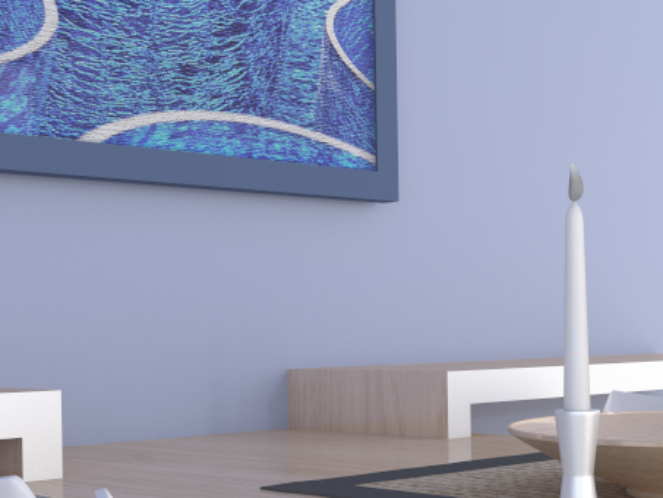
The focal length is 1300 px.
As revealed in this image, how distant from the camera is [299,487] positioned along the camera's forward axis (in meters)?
1.62

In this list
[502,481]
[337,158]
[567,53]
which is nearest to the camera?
[502,481]

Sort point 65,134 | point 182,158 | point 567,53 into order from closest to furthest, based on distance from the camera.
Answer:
point 65,134 → point 182,158 → point 567,53

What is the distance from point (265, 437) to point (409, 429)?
274 mm

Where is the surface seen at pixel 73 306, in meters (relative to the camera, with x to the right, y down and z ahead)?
(-0.46, 0.11, 2.37)

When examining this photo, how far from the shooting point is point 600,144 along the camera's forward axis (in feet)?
11.1

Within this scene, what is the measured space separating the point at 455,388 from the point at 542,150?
1074 millimetres

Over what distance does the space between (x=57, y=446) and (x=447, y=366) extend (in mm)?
998

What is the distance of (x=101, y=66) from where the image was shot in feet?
7.75

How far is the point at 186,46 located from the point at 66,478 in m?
0.96

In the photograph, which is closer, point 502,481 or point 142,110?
point 502,481

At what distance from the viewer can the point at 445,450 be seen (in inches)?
82.7

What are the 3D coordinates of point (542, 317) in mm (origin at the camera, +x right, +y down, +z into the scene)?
(526, 169, 3207)

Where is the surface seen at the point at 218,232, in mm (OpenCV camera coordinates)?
(-219, -32, 2587)

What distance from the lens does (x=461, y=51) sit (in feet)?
10.1

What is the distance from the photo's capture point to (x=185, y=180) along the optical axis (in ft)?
8.06

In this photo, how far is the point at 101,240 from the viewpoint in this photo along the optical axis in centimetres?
242

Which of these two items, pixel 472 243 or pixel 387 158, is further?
pixel 472 243

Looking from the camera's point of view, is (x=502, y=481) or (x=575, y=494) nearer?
(x=575, y=494)

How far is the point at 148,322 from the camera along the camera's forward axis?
97.2 inches

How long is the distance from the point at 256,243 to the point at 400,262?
0.40 metres

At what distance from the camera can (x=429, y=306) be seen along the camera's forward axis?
2952 millimetres

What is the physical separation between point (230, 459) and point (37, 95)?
0.72m
